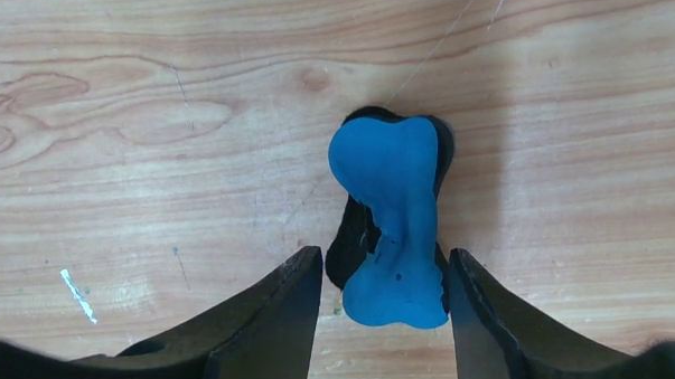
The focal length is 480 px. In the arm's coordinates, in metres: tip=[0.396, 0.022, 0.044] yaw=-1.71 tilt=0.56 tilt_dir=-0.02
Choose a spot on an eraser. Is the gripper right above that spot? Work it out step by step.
Eraser: at (387, 188)
Where the gripper would land: (386, 252)
Gap right in the picture ≈ 0.001 m
Gap up in the picture ≈ 0.022 m
Picture right, in the arm's axes = (cos(yaw), sin(yaw)) = (cos(-1.71), sin(-1.71)) = (-0.139, -0.990)
Picture up, in the arm's axes = (-sin(yaw), cos(yaw)) = (0.990, -0.139)
Move = gap right · picture right + gap up · picture up = 0.001 · (-0.139, -0.990) + 0.022 · (0.990, -0.139) = (0.022, -0.004) m
Target = tip + move = (0.396, 0.022) + (0.022, -0.004) = (0.418, 0.018) m
Length of the move = √(0.022² + (-0.004)²) = 0.022 m
Lined up (within 0.02 m)? 0.022 ≥ 0.02, so no
